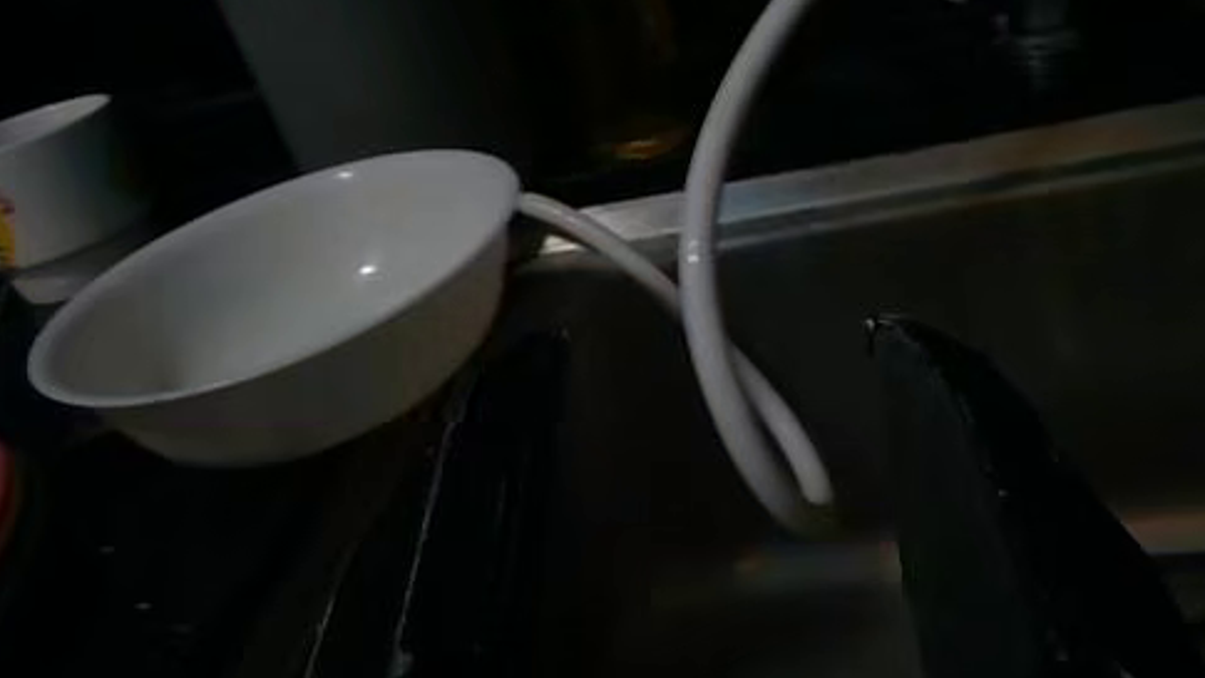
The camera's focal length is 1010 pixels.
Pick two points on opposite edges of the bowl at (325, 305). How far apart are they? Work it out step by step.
True size ≈ 12.4 cm
Endpoints: (85, 409), (508, 228)
Size in pixels = sqrt((508 - 85)^2 + (409 - 228)^2) = 460 px
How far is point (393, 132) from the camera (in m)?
0.43
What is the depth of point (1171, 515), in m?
0.47
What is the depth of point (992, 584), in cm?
7.4
